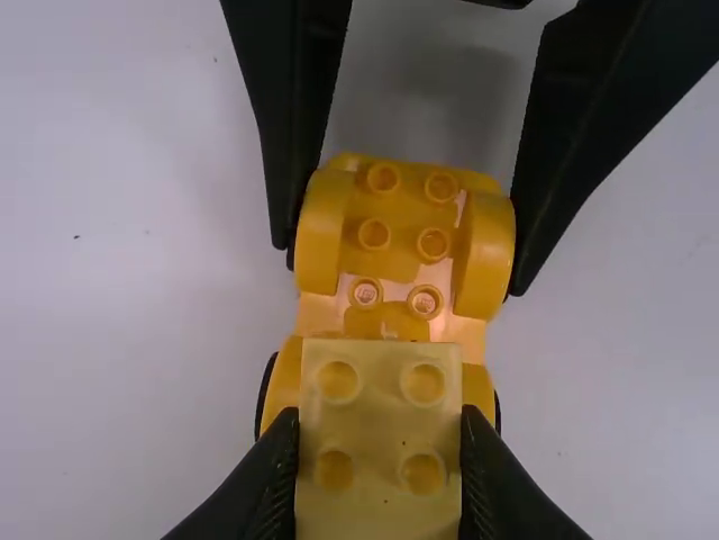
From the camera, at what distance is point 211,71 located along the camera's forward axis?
150 millimetres

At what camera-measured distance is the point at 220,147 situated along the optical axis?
146 millimetres

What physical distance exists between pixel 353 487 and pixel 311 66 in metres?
0.084

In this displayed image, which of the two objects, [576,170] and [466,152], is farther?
[466,152]

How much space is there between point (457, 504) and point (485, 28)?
0.149 meters

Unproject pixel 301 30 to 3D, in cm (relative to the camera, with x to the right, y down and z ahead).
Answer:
(-1.3, -4.7, 8.4)

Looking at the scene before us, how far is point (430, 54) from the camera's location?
151 millimetres

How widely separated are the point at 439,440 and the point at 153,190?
11.9cm

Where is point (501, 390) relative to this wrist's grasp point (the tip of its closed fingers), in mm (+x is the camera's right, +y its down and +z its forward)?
(40, 1, 40)

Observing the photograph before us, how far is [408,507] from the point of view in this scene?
0.268 ft

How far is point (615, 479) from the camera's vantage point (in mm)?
131

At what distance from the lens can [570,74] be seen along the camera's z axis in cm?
9.8

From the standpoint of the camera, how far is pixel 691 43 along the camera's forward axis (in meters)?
0.076

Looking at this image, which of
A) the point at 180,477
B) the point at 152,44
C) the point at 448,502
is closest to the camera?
the point at 448,502

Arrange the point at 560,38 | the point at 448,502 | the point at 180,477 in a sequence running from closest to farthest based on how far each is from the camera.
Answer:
the point at 448,502
the point at 560,38
the point at 180,477

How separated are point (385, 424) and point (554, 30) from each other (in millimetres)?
107

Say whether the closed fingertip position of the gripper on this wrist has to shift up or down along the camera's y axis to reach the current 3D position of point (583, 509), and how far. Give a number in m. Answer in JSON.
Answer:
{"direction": "down", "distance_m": 0.035}

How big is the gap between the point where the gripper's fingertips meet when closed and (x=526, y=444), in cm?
6.3

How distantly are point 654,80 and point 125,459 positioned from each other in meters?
0.164

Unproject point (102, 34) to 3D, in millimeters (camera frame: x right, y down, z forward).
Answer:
(-93, -84, 152)

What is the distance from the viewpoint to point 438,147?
146 millimetres

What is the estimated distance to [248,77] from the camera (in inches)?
3.62

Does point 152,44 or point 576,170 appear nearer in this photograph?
point 576,170

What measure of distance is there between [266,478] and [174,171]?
0.371 ft

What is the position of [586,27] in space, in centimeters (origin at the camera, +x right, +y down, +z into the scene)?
(4.7, -5.4, 9.4)

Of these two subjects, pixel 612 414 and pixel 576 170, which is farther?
pixel 612 414

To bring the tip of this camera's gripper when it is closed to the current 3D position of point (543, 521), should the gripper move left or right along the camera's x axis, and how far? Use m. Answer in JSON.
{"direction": "right", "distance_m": 0.021}
